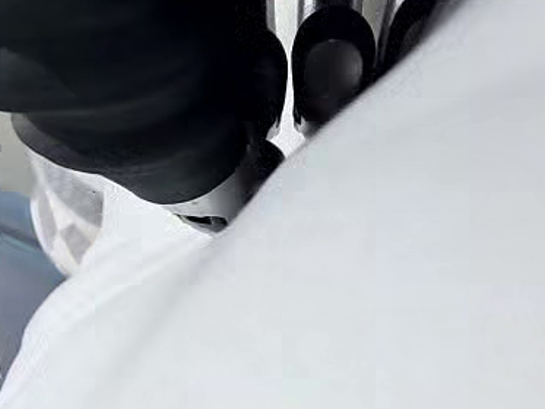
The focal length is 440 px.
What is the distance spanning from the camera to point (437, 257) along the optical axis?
6.2 centimetres

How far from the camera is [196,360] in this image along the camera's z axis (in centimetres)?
8.3

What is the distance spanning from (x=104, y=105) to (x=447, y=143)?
0.169 feet

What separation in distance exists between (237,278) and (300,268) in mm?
15

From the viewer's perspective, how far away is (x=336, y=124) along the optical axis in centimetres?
8.6

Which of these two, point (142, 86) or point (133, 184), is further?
point (133, 184)

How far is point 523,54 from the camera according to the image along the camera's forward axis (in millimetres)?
67

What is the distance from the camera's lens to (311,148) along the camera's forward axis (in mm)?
86

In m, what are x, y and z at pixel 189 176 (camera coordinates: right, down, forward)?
(-0.016, -0.006, 0.083)

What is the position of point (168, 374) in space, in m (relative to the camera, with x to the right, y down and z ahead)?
(-0.020, 0.033, 0.087)

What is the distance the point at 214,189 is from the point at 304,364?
0.131 feet

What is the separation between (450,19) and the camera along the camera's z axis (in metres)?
0.08

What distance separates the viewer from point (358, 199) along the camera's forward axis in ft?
0.24

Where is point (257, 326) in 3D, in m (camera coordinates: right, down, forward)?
(-0.002, 0.020, 0.075)

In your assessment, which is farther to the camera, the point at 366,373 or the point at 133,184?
the point at 133,184

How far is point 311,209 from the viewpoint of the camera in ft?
0.25

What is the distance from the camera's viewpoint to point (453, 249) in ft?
0.20

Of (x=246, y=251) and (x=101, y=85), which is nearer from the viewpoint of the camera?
(x=101, y=85)

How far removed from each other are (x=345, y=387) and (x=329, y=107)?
56 mm

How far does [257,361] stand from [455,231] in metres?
0.04
